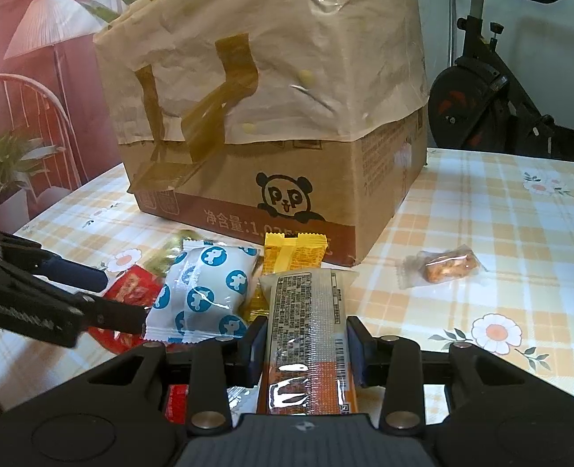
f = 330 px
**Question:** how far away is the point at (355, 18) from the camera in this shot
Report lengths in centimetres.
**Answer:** 15.1cm

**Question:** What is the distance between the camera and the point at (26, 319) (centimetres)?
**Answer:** 11.2cm

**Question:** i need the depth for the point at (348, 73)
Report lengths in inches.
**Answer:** 6.3in

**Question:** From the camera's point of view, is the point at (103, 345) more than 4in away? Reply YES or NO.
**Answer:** YES

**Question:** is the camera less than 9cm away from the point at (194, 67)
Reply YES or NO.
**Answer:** NO

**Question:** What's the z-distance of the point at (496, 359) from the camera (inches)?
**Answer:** 2.8in

